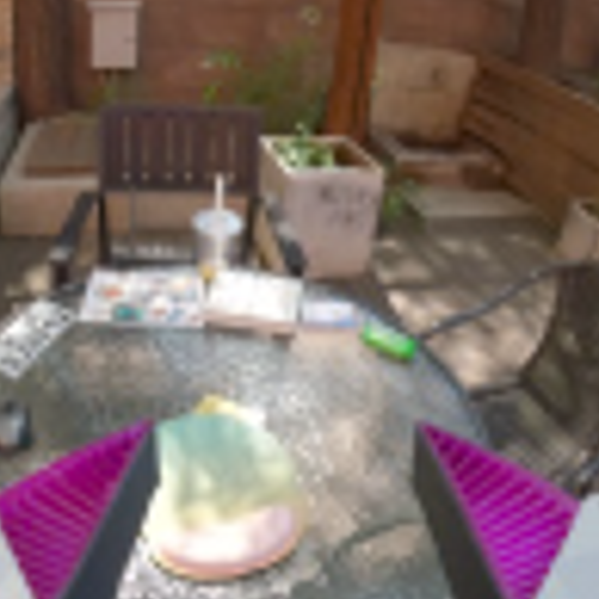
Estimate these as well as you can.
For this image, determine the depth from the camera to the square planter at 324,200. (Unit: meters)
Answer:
Approximately 2.133 m.
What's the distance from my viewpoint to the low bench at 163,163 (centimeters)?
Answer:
Approximately 151.2 cm.
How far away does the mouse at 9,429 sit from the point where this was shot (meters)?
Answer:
Approximately 0.609 m.
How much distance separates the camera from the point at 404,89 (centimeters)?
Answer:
Approximately 370.2 cm.
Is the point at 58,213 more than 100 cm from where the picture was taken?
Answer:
Yep.
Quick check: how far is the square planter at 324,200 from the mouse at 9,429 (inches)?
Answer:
Approximately 66.6 in.
